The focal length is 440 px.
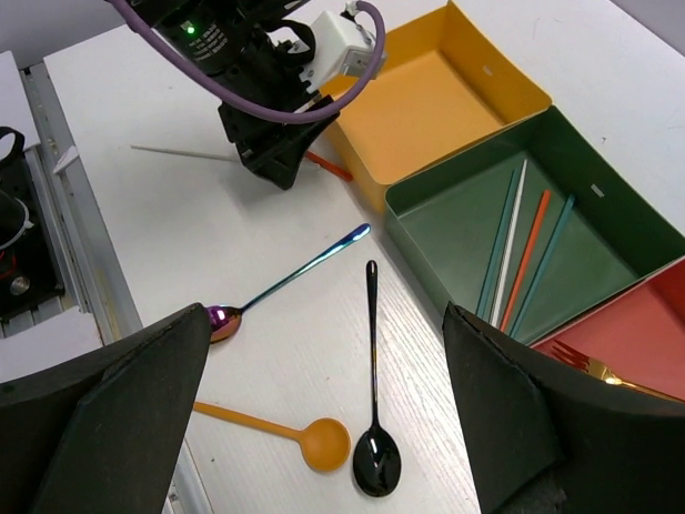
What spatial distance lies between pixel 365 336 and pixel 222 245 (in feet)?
0.585

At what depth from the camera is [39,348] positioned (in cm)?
41.7

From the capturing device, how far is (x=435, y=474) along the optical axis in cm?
35.2

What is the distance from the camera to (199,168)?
0.503 meters

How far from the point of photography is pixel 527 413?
3.24 inches

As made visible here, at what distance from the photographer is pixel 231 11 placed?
309 millimetres

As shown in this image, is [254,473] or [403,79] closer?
[254,473]

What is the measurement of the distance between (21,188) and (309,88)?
36.8 centimetres

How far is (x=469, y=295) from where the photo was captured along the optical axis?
0.415m

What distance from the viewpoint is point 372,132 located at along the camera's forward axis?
0.507 metres

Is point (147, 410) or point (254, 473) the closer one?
point (147, 410)

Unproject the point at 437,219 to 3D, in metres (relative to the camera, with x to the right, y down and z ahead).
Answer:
(0.099, -0.039, 0.452)

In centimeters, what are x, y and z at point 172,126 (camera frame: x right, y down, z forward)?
(-20.8, -16.0, 53.4)

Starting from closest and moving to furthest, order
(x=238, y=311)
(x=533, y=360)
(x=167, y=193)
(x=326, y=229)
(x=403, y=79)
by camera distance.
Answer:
(x=533, y=360) < (x=238, y=311) < (x=326, y=229) < (x=167, y=193) < (x=403, y=79)

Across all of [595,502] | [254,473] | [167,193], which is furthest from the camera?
[167,193]

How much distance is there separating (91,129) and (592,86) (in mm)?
614

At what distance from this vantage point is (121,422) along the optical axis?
0.296 feet

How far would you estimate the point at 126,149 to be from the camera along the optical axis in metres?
0.523

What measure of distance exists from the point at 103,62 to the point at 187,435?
510 millimetres

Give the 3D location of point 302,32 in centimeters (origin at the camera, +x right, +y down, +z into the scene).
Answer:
(-3.3, -18.6, 36.3)

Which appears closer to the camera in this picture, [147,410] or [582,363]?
[147,410]

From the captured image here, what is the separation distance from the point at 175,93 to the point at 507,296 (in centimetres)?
46.8

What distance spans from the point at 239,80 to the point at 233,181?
0.526 feet
